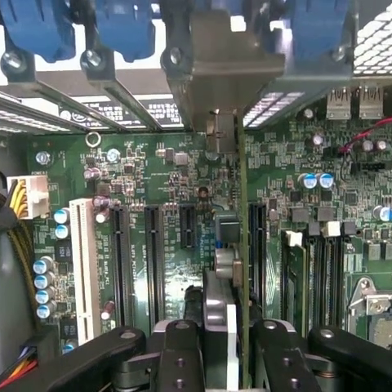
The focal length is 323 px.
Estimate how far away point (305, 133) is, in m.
0.189
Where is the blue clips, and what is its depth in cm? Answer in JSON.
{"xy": [122, 24], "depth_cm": 6.8}
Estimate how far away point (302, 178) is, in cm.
18.8
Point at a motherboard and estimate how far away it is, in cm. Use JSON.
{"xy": [146, 172], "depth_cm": 19.1}
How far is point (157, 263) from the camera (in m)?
0.194
